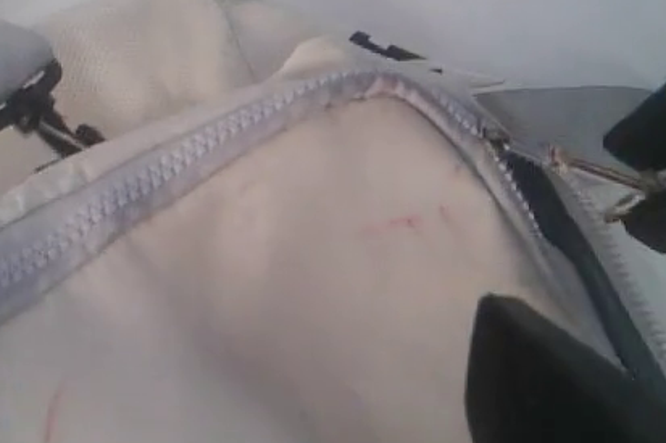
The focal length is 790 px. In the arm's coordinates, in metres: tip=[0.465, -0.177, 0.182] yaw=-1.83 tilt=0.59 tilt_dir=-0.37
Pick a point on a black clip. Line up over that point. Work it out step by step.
Black clip: pixel (10, 111)
Spot straight below the gripper: (191, 338)
Offset right in the picture: about -0.059 m
Offset up in the picture: about 0.071 m
Picture right, in the arm's axes = (cos(yaw), sin(yaw)) = (cos(-1.83), sin(-1.83)) = (-0.256, -0.967)
Picture up, in the arm's axes = (-sin(yaw), cos(yaw)) = (0.967, -0.256)
Move = offset right * picture right + offset up * picture up = -0.059 * (-0.256, -0.967) + 0.071 * (0.967, -0.256) = (0.084, 0.039) m
Target = tip + move = (0.465, -0.177) + (0.084, 0.039) = (0.549, -0.138) m
Length of the move = sqrt(0.084^2 + 0.039^2) = 0.093 m
Already lined up (within 0.02 m)? 0.093 >= 0.02, so no
